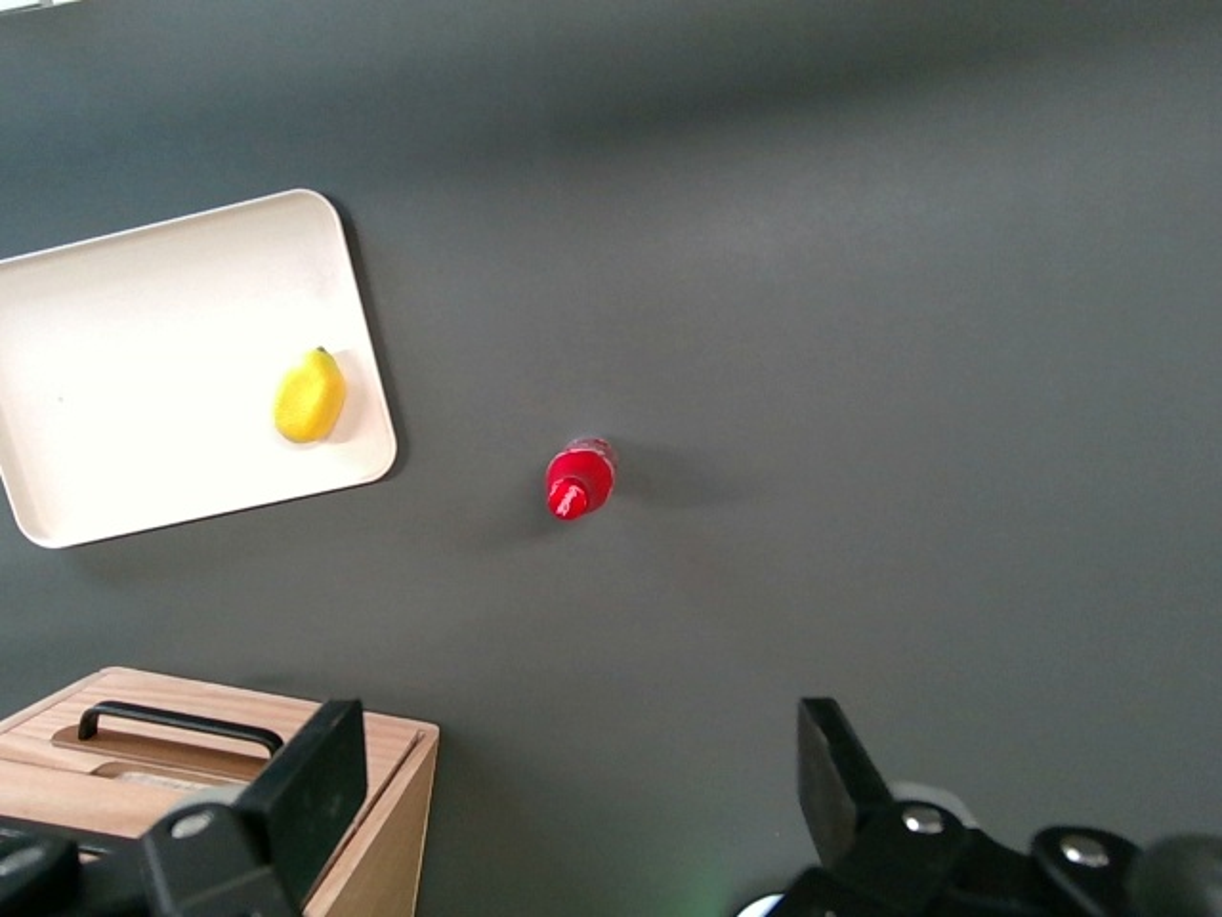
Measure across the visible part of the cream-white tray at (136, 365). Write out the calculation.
True size ≈ 26.4 cm
Opposite edges: (145, 229), (212, 515)
Apparent size = √((212 - 145)² + (515 - 229)²) = 294 px
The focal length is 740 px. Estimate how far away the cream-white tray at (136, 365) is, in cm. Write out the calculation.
Distance = focal length · true size / apparent size = 740 · 26.4 / 294 = 66.4 cm
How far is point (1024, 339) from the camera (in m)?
0.65
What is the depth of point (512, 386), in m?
0.66
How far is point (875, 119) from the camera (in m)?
0.62
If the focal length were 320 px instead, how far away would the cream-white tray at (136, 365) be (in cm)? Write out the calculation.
Distance = focal length · true size / apparent size = 320 · 26.4 / 294 = 28.7 cm
